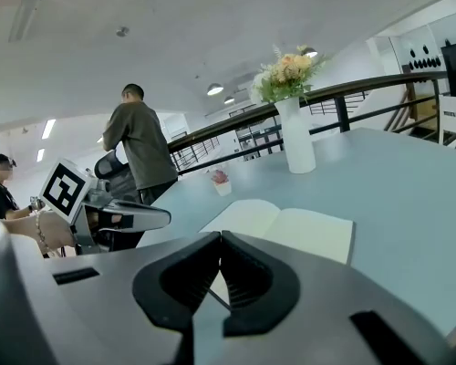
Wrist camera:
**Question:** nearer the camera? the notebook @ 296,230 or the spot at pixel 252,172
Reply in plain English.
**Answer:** The notebook @ 296,230 is nearer the lens.

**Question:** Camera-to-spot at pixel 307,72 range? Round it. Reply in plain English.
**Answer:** I'd estimate 24cm.

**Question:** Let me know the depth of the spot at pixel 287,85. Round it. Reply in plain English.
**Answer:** It's roughly 30cm from the lens.

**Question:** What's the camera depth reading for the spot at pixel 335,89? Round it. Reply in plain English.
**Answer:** The depth is 58cm.

